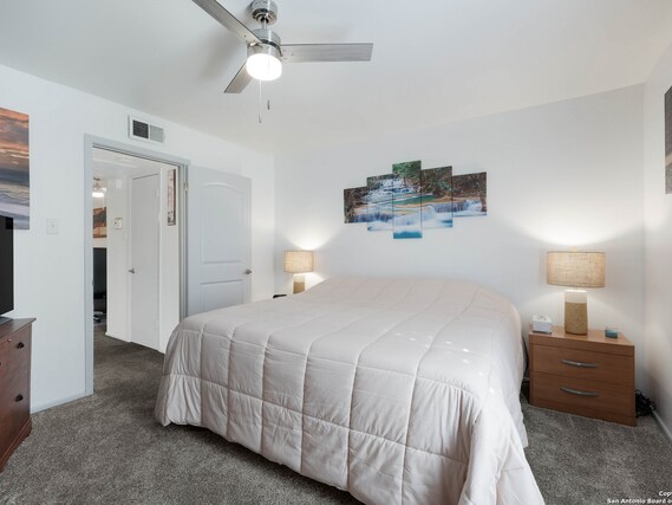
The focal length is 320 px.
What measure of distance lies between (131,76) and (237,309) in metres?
1.77

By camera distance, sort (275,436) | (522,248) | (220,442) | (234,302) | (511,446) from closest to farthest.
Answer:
(511,446) → (275,436) → (220,442) → (522,248) → (234,302)

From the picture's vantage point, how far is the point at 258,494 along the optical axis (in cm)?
144

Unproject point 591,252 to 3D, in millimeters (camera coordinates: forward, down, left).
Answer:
(2313, 0, -1799)

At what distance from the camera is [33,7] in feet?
5.18

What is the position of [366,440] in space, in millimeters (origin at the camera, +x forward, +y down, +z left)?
(1298, 754, -122)

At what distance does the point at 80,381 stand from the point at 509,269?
353 cm

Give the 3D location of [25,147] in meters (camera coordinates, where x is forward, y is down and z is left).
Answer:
(2.11, -0.70, 2.07)

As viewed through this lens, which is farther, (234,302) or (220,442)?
(234,302)

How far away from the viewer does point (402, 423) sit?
124 centimetres

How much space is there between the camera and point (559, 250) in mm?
2626

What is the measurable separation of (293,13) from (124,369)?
3.18 m

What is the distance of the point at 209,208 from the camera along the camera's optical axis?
3300 millimetres

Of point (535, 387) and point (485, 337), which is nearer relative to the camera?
point (485, 337)

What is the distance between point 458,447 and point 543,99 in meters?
2.70

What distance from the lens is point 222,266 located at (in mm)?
3423

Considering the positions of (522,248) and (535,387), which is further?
(522,248)

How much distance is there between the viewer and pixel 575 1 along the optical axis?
159 cm

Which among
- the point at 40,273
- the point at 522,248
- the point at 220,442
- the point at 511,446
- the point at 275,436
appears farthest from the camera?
the point at 522,248

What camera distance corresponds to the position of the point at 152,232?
3.53m

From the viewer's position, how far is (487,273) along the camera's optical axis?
2899mm

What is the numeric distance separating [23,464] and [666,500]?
3054 millimetres

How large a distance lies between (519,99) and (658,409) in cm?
235
